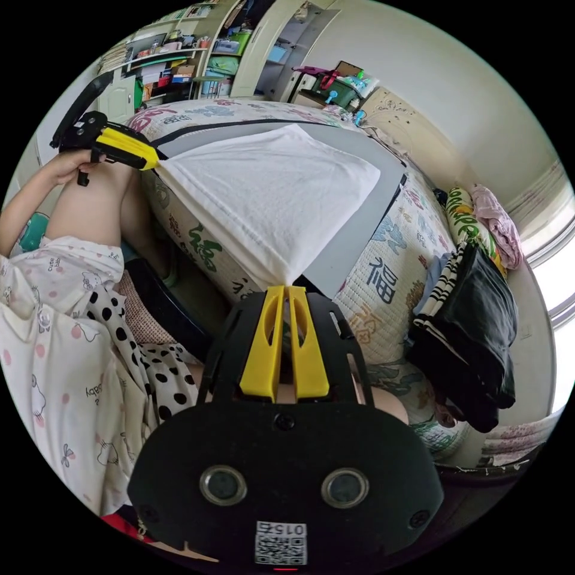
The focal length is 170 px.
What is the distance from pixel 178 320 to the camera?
646mm

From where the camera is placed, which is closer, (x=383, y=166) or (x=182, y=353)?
(x=182, y=353)

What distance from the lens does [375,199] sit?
76.6 centimetres

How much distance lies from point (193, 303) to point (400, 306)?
53.93 inches

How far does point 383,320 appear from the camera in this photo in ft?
1.826

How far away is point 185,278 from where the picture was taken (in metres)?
1.265

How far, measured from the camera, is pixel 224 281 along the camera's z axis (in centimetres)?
70.3

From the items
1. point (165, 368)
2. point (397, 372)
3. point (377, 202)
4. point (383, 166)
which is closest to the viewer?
point (165, 368)

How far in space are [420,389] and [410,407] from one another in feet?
0.324

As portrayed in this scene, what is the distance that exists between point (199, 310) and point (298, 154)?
4.031 ft

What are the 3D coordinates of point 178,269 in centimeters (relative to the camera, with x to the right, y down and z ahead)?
(-91.3, -18.8, 124.3)

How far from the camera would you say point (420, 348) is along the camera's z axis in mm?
469

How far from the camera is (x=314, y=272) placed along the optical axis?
0.471 metres

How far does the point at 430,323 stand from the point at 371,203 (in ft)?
2.032

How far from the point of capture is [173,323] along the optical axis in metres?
0.634

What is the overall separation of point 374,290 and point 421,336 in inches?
9.61

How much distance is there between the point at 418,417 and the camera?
55.5 centimetres

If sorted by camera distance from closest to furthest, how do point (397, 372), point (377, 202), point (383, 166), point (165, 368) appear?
point (165, 368), point (397, 372), point (377, 202), point (383, 166)

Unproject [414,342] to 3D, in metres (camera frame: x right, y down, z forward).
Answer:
(0.461, 0.181, 0.503)

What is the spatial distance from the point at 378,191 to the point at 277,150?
2.180 feet

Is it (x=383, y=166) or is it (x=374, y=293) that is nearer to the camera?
(x=374, y=293)

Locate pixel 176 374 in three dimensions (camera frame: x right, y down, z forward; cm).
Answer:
(-29.3, 21.6, 36.1)
